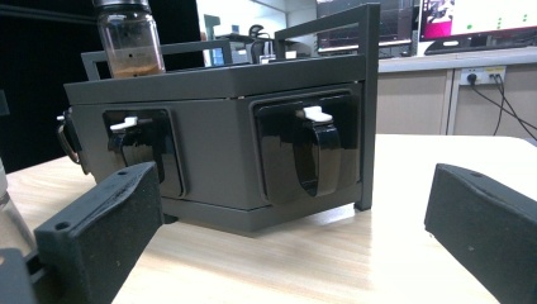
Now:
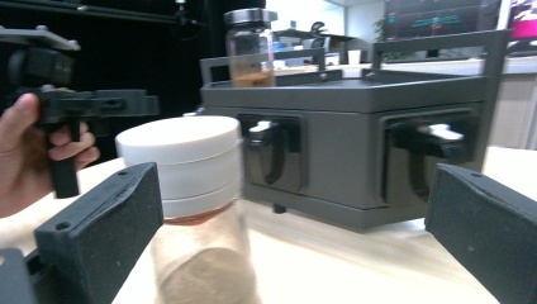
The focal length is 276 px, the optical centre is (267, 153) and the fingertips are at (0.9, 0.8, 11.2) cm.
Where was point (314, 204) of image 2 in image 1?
[199, 209]
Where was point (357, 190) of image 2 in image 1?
[239, 189]
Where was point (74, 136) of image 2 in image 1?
out of view
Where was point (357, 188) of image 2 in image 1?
[239, 184]
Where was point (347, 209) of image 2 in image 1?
[233, 212]
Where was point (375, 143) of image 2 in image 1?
[248, 133]
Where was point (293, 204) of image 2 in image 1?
[178, 212]
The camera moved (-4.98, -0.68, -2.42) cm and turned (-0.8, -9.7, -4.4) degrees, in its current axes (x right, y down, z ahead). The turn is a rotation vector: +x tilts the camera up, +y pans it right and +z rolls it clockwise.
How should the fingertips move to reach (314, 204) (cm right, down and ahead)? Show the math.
Match in image 1: (199, 209)
Lens distortion: small
Without the rotation = (199, 209) rotated by (0.8, 9.7, 4.4) degrees = (243, 200)
Disparity in x = 243 - 314 = -71 px
Pixels from centre = 243 - 267 = -24 px
Depth = (focal length · move right - pixels from centre · move ahead) / disparity = (276 · (-4.98) - (-24) · (-2.42)) / (-71) = (-1374.48 - 58.08) / (-71) = -1432.56 / (-71) = 20.2 cm
Right of the camera = (x - centre x) · depth / focal length = (314 - 267) · 20.2 / 276 = 3.4 cm
Down from the camera = (y - centre y) · depth / focal length = (204 - 153) · 20.2 / 276 = 3.7 cm
Offset = (right, down, depth) - fingertips = (3.4, 3.7, 20.2) - (0.9, 0.8, 11.2) = (2.5, 2.9, 9.0) cm
Would closing now pinch that exact spot? no
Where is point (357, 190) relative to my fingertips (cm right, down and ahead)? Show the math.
Match in image 1: (239, 189)
Lens distortion: small
Without the rotation = (239, 189) rotated by (0.8, 9.7, 4.4) degrees = (283, 185)
Disparity in x = 283 - 357 = -74 px
Pixels from centre = 283 - 267 = 16 px
Depth = (focal length · move right - pixels from centre · move ahead) / disparity = (276 · (-4.98) - 16 · (-2.42)) / (-74) = (-1374.48 - (-38.72)) / (-74) = -1335.76 / (-74) = 18.1 cm
Right of the camera = (x - centre x) · depth / focal length = (357 - 267) · 18.1 / 276 = 5.9 cm
Down from the camera = (y - centre y) · depth / focal length = (190 - 153) · 18.1 / 276 = 2.4 cm
Offset = (right, down, depth) - fingertips = (5.9, 2.4, 18.1) - (0.9, 0.8, 11.2) = (5.0, 1.6, 6.9) cm
Would closing now pinch that exact spot? no
